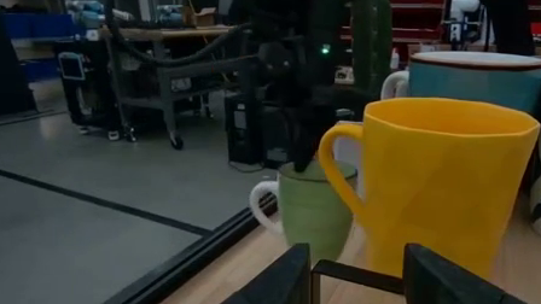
Distance from the claw tips to the handle at <347, 130> is estimated at 12 cm.
